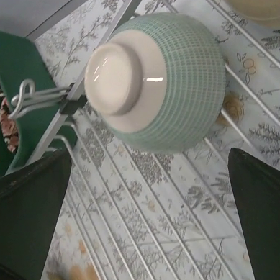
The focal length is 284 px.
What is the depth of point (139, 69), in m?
0.175
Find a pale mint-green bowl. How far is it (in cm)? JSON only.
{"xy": [166, 81], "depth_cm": 17.5}
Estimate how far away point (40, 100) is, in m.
0.262
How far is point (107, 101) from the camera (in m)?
0.185
